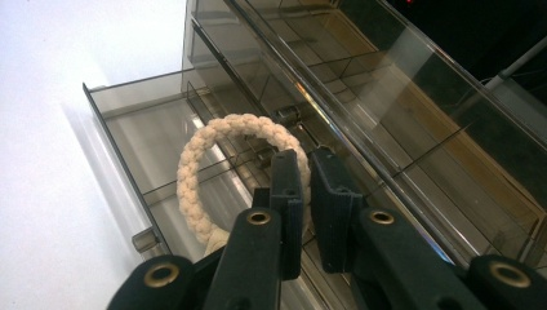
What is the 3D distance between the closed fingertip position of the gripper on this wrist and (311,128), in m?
0.02

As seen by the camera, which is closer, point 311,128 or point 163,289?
point 163,289

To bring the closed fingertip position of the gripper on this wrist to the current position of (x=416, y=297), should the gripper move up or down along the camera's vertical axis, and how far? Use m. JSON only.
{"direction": "down", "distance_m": 0.017}

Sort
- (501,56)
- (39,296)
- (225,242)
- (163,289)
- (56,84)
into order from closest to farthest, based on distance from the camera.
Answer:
(163,289) < (225,242) < (39,296) < (56,84) < (501,56)

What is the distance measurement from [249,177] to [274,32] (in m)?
0.09

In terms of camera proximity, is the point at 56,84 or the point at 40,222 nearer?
the point at 40,222

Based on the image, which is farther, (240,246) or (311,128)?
(311,128)

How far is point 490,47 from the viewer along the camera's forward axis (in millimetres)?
1296

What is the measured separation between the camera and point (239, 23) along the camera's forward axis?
14.1 cm

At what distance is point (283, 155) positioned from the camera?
0.297 ft

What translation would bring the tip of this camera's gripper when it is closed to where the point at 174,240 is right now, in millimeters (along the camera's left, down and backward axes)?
(66, 44, -51)

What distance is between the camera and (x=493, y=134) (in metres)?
0.17

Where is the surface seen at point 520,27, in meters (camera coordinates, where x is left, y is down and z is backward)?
(-1.066, -0.548, -1.204)

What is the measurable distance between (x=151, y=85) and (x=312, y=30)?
0.439ft

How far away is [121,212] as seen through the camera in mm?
164

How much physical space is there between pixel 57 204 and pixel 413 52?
0.24 meters

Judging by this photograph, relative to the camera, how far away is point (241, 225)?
65 mm

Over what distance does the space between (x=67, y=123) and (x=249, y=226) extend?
0.18m

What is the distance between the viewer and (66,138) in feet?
0.59

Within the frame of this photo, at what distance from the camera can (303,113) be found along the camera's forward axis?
4.87 inches

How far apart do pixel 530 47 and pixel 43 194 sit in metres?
1.67

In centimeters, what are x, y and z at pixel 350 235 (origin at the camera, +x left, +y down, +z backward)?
(-2.0, 2.1, -7.2)

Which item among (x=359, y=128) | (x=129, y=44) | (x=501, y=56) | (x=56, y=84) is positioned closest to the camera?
(x=359, y=128)

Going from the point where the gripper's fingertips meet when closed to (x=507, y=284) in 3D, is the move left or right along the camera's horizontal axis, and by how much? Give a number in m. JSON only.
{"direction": "right", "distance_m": 0.033}

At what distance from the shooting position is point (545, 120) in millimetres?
1289

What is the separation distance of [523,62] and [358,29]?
141.2 cm

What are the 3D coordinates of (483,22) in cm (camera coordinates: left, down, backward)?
(-98.6, -62.1, -130.8)
